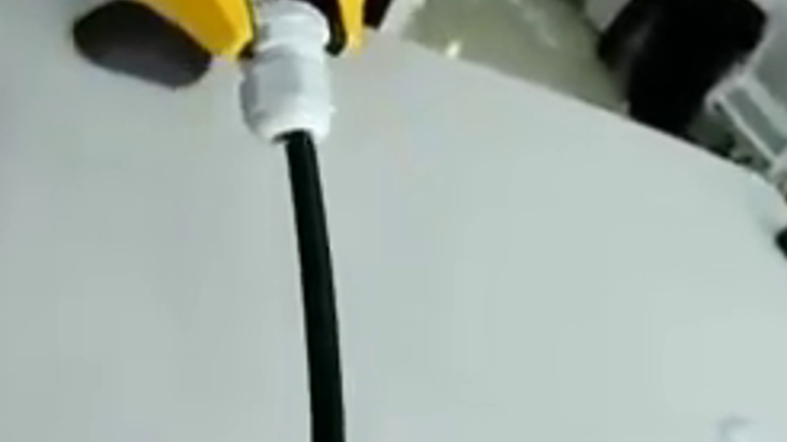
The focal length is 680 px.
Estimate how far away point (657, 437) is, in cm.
40.5
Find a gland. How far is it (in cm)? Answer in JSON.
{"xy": [289, 91], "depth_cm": 13.6}
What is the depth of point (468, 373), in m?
0.377
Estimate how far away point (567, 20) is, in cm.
390.6
